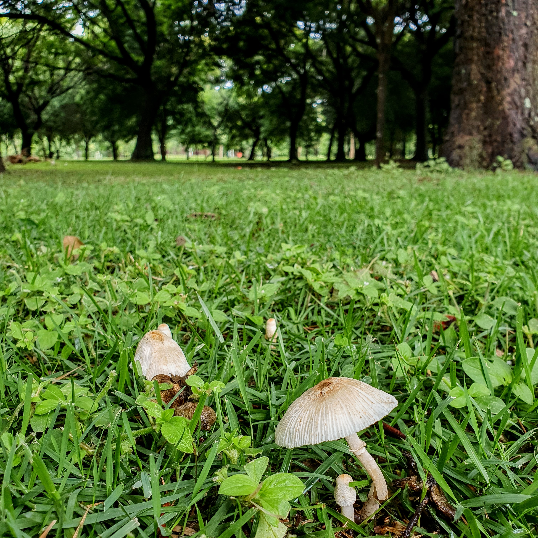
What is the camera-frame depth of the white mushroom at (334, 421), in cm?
28.9
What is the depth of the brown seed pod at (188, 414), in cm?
33.8
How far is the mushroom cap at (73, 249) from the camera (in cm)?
63.9
